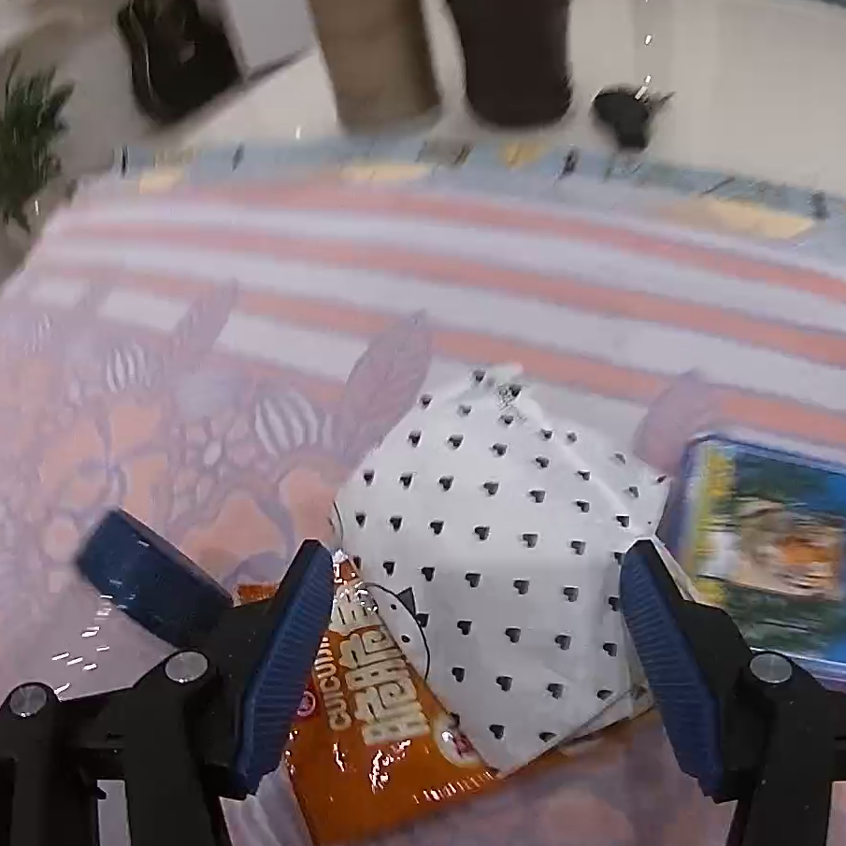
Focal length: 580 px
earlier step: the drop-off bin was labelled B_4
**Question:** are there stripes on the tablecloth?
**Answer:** yes, there are

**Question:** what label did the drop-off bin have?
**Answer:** B_4

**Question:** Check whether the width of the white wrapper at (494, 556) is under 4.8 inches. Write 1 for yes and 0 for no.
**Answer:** 1

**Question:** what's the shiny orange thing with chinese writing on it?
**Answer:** a snack packet

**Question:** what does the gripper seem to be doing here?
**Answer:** it seems to be picking up or placing an item on the table.

